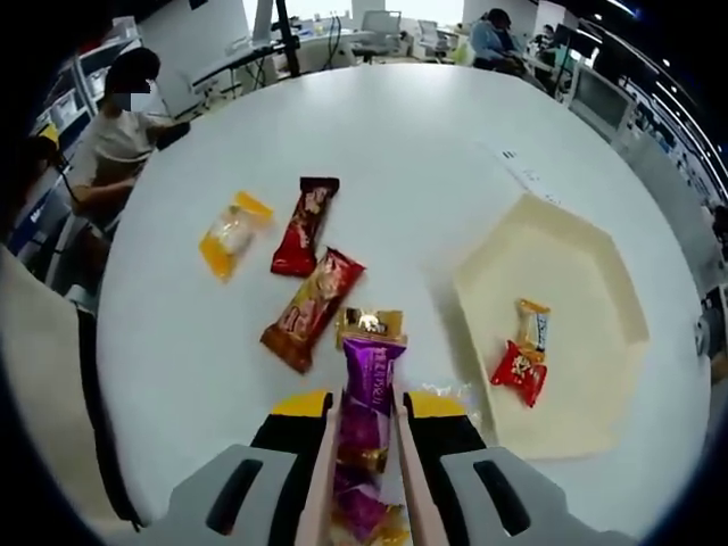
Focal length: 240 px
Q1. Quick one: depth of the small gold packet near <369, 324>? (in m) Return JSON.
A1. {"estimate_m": 0.152}

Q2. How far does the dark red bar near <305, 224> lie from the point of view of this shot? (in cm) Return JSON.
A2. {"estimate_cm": 17.9}

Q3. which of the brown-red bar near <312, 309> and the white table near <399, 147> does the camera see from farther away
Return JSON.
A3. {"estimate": "white table"}

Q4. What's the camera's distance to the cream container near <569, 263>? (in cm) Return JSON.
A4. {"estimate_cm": 16.3}

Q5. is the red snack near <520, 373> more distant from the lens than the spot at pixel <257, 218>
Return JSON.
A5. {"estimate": false}

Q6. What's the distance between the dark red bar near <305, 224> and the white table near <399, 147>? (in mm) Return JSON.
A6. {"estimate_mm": 151}

